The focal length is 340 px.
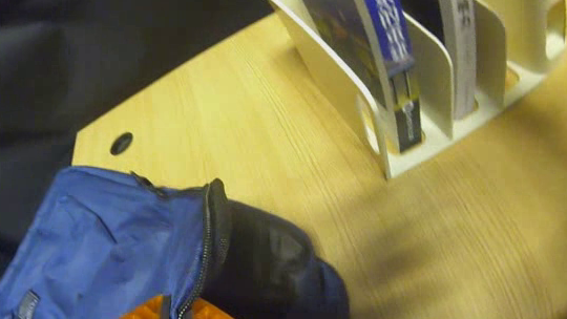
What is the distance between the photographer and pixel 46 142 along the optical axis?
0.65 metres

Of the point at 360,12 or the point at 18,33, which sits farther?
the point at 18,33

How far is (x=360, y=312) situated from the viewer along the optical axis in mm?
295

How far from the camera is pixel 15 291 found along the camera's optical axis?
0.28m

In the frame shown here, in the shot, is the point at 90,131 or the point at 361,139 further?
the point at 90,131

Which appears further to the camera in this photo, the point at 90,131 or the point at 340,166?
the point at 90,131

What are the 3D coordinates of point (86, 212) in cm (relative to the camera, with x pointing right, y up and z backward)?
(-22.4, -7.2, -33.6)

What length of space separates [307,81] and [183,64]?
0.983 feet

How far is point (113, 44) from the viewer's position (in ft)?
1.78

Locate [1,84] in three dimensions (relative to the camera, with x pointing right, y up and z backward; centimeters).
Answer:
(-53.9, 17.9, -47.5)

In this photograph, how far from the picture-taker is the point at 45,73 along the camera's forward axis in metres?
0.52

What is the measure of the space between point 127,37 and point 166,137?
9.28 inches

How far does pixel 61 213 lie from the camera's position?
346 millimetres

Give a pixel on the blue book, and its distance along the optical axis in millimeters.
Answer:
[387,27], 236 millimeters

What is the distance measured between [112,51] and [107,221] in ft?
1.37

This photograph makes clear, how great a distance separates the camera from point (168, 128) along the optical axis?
0.57 metres

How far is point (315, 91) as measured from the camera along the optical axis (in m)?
0.50

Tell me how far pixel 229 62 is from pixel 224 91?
0.09 m

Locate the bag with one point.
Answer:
(111, 263)
